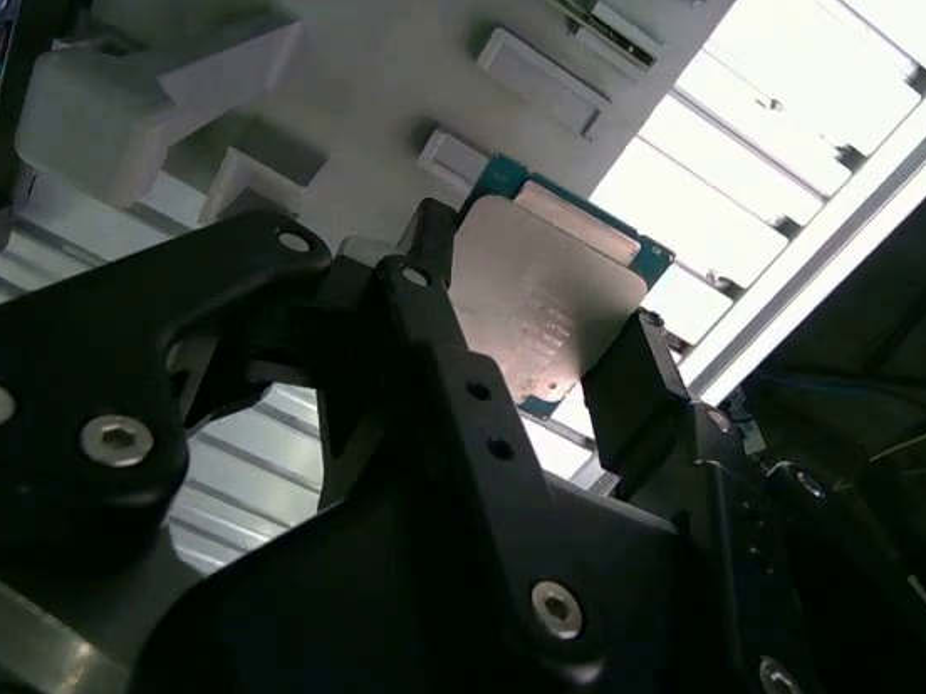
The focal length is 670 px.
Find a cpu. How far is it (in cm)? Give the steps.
Pixel: (542, 312)
Opposite edges: (458, 223), (611, 341)
Size in pixels = sqrt((611 - 458)**2 + (341 - 223)**2) = 193 px
True size ~ 4.3 cm
Distance = focal length * true size / size in pixels = 670 * 4.3 / 193 = 14.9 cm
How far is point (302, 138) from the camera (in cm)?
29.1
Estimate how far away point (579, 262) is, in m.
0.137
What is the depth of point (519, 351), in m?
0.148
